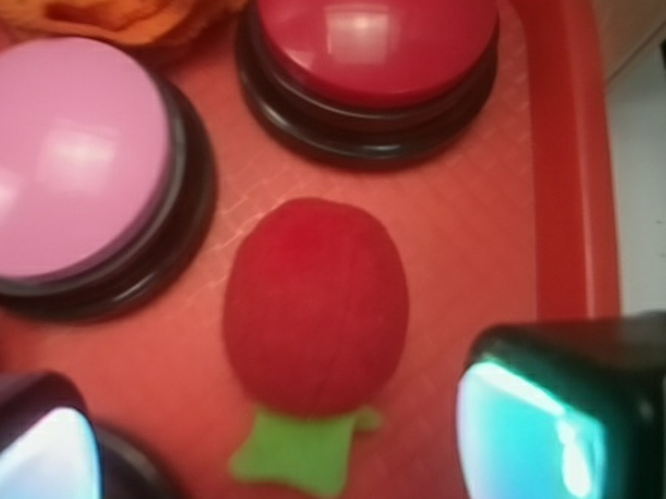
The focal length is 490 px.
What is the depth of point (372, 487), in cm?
13.6
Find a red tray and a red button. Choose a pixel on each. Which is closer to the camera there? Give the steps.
Red tray: at (502, 229), depth ≈ 15.8 cm
Red button: at (378, 2), depth ≈ 13.5 cm
Depths: 13.5 < 15.8
Closer to the camera: red button
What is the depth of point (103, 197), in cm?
12.3
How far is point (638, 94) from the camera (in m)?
0.177
